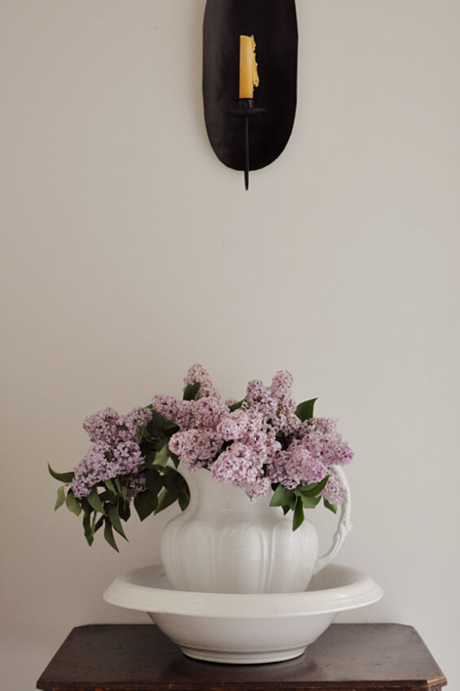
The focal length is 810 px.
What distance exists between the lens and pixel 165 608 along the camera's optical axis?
1.08 metres

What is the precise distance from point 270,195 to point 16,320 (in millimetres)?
497

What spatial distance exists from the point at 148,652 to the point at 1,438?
46 centimetres

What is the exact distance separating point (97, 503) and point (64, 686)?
0.24 metres

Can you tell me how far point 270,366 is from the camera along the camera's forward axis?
4.63 feet

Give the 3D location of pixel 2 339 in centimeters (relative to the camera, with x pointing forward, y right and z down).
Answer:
(143, -40, -1)

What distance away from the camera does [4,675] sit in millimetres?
1393

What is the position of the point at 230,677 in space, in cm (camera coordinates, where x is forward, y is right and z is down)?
(109, 0, 44)

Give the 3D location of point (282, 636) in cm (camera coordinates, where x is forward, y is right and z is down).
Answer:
(109, 7, 39)

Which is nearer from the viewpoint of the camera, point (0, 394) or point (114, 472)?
point (114, 472)

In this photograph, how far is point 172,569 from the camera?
45.8 inches

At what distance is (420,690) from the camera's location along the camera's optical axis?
1065 millimetres

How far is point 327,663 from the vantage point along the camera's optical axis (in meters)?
1.15

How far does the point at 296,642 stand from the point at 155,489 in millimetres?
293

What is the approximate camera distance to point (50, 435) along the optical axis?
1.42 m

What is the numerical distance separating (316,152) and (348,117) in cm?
8

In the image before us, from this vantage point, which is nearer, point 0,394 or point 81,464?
point 81,464

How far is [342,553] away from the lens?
1382 millimetres

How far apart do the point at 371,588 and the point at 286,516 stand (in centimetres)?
16

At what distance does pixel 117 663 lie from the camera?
45.7 inches
